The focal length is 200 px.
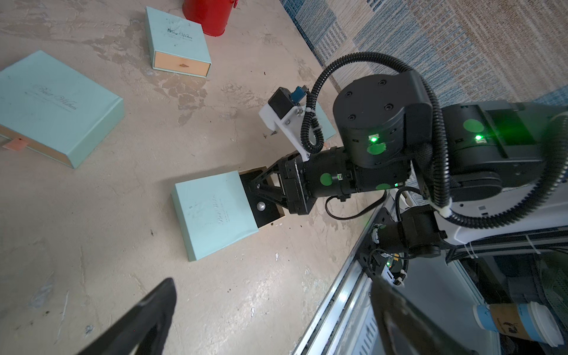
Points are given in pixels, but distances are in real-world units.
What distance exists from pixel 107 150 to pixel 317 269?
1.182 feet

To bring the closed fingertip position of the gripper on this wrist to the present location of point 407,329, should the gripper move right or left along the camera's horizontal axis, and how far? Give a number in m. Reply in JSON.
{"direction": "right", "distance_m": 0.048}

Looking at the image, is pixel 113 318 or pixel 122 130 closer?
pixel 113 318

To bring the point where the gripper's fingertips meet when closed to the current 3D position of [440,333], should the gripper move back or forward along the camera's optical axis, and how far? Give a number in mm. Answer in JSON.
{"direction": "back", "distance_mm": 33}

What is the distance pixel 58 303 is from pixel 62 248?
0.046 meters

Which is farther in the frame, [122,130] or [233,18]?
[233,18]

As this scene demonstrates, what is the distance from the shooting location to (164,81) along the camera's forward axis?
12.97 inches

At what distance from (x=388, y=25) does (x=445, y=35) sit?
140 mm

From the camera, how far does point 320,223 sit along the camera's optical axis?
39.9 centimetres

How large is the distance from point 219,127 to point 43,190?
225mm

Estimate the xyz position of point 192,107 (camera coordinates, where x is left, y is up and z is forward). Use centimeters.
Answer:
(14.0, 10.3, 34.0)

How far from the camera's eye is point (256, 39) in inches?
20.33

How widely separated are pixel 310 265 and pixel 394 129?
0.895ft

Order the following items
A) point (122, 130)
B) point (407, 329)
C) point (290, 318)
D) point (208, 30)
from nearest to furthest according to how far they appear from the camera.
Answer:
point (407, 329), point (122, 130), point (290, 318), point (208, 30)

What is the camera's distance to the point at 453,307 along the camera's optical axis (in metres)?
0.547

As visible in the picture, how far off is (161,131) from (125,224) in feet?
0.433

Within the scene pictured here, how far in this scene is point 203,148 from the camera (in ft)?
1.056

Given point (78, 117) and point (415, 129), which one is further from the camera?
point (78, 117)

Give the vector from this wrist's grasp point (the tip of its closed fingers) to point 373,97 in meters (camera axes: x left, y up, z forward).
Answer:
(-0.080, 0.107, 0.066)

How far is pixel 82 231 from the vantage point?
0.208 metres

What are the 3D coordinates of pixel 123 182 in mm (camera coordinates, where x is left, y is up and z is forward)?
(188, -13, 247)

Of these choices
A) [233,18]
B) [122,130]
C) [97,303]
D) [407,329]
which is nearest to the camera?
[407,329]

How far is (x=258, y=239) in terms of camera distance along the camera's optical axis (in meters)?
0.315

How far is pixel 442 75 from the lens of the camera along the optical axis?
52.2 centimetres

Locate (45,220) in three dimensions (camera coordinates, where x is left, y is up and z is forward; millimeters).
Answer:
(227, -45, 196)

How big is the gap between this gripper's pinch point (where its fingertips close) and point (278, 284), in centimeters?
23.9

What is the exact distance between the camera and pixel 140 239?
23.4cm
